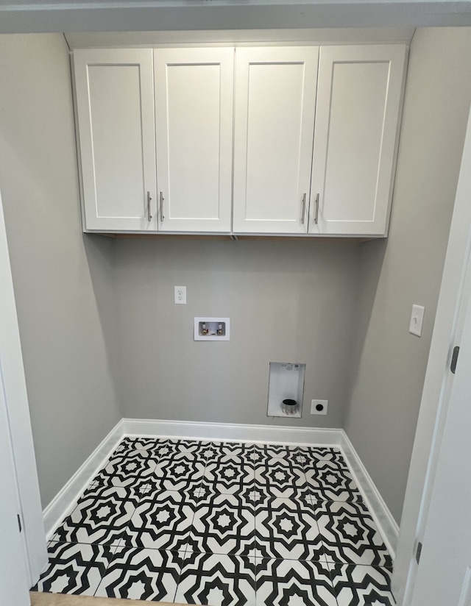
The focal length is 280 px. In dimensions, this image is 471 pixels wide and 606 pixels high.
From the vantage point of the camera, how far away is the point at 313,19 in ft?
2.12

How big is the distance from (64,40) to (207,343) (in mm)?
1898

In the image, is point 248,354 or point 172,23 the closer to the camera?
point 172,23

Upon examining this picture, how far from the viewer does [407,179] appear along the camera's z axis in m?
1.38

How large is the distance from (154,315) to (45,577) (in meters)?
1.40

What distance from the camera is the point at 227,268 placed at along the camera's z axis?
1.94 metres

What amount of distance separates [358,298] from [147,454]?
1.84m

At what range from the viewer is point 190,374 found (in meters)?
2.09

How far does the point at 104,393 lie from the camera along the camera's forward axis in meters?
1.91

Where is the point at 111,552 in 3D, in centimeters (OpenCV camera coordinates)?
(-58, 117, 130)

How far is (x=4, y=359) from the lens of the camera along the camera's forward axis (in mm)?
1007

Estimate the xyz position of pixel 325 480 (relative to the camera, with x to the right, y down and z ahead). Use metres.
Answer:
(0.57, 1.13, 1.76)

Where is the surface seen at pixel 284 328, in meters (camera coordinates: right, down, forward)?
(0.35, 0.18, 1.99)

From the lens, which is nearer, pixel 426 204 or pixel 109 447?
pixel 426 204

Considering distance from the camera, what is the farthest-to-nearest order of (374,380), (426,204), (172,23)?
1. (374,380)
2. (426,204)
3. (172,23)

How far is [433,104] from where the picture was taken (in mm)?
1192

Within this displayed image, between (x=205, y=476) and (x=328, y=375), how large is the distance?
3.55 feet

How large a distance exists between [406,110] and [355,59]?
36 centimetres

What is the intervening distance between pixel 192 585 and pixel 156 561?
20 centimetres

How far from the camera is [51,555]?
4.24 ft

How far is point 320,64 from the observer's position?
1400 millimetres

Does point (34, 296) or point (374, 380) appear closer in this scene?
point (34, 296)

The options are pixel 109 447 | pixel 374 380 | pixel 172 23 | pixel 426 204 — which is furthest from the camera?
pixel 109 447
